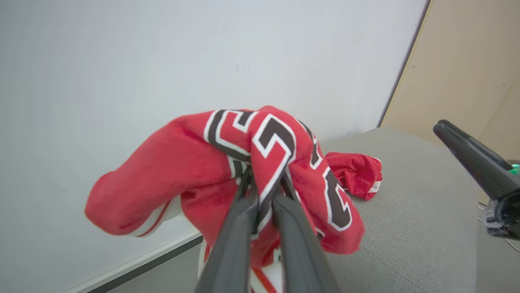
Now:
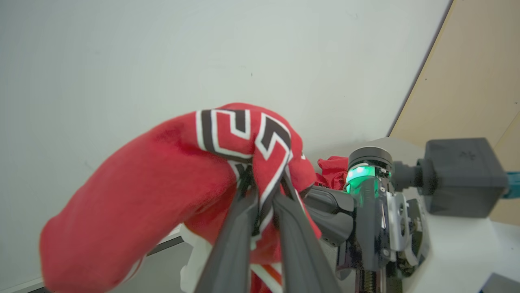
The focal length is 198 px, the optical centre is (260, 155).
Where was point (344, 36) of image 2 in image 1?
[333, 24]
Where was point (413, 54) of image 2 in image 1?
[399, 43]
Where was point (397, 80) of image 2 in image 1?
[386, 70]
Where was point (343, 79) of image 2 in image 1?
[334, 70]
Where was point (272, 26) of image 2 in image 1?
[258, 13]
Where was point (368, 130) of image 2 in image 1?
[359, 122]
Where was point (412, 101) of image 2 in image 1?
[400, 91]
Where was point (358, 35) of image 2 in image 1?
[346, 23]
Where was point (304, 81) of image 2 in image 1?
[295, 74]
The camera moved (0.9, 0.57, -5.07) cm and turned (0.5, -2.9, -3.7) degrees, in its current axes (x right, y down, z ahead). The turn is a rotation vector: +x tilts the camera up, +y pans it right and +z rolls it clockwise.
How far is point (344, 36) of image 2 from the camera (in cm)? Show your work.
In image 1: (333, 24)
Lens distortion: small
Corrected for the turn = (333, 24) rotated by (-0.5, 2.9, 3.7) degrees = (353, 29)
Parallax in x = 353 − 344 = 9 px, too small to triangulate
Depth ≈ 74.9 cm
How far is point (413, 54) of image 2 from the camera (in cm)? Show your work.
In image 1: (399, 43)
Lens distortion: too large to triangulate
Depth ≈ 121.5 cm
